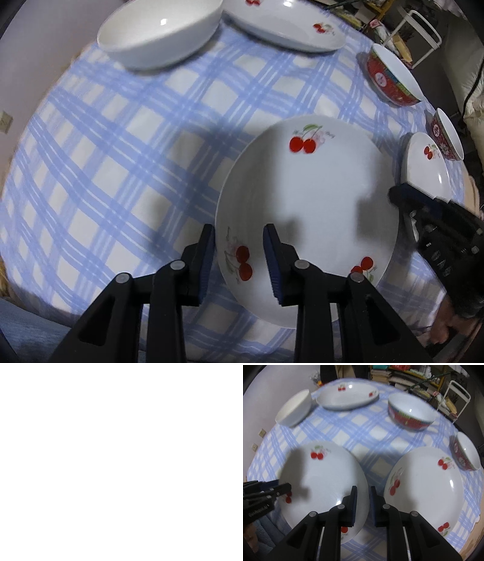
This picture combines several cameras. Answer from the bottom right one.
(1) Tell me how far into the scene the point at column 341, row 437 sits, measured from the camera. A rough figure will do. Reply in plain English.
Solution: The range from the camera to the point at column 341, row 437 is 18 cm.
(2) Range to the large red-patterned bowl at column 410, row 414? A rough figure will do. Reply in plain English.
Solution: The large red-patterned bowl at column 410, row 414 sits 13 cm from the camera.
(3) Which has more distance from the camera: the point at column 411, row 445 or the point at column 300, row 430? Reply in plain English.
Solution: Of the point at column 300, row 430 and the point at column 411, row 445, the more distant from the viewpoint is the point at column 300, row 430.
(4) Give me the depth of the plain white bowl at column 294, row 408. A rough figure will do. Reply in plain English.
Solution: The plain white bowl at column 294, row 408 has a depth from the camera of 15 cm.
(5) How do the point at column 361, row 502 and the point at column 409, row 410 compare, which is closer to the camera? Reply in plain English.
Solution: In this photo, of the point at column 361, row 502 and the point at column 409, row 410, the one closer to the camera is the point at column 361, row 502.
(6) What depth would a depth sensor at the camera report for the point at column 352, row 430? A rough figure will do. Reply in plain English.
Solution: The point at column 352, row 430 appears at a camera distance of 18 cm.
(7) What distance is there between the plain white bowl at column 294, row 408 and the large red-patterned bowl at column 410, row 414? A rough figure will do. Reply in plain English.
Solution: A string stretched from the plain white bowl at column 294, row 408 to the large red-patterned bowl at column 410, row 414 would measure 26 cm.
